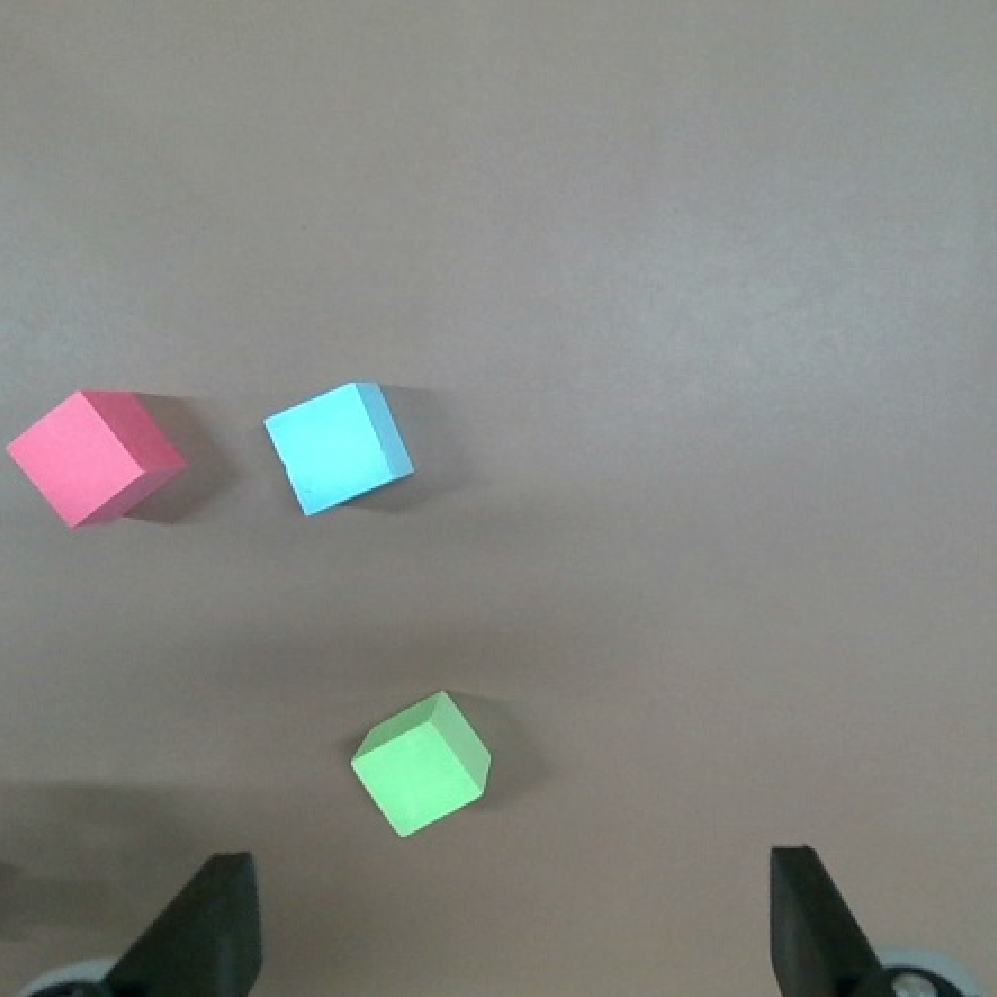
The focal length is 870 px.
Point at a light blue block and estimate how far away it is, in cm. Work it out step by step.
Position in the image: (336, 444)
Opposite edges: (287, 467), (393, 422)
Apparent span = √((393 - 287)² + (467 - 422)²) = 115 px
True span ≈ 6.7 cm
Distance from the camera = focal length · true span / apparent span = 870 · 6.7 / 115 = 50.7 cm
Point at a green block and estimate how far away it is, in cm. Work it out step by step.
Position in the image: (421, 764)
Opposite edges: (372, 794), (474, 733)
Apparent span = √((474 - 372)² + (794 - 733)²) = 119 px
True span ≈ 7.4 cm
Distance from the camera = focal length · true span / apparent span = 870 · 7.4 / 119 = 54.1 cm
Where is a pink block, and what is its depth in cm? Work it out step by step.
Position in the image: (97, 451)
Opposite edges: (44, 496), (148, 416)
Apparent span = √((148 - 44)² + (496 - 416)²) = 131 px
True span ≈ 7.7 cm
Distance from the camera = focal length · true span / apparent span = 870 · 7.7 / 131 = 51.1 cm
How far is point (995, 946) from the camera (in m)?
0.611
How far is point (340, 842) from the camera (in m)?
0.607
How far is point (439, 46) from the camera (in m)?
0.524
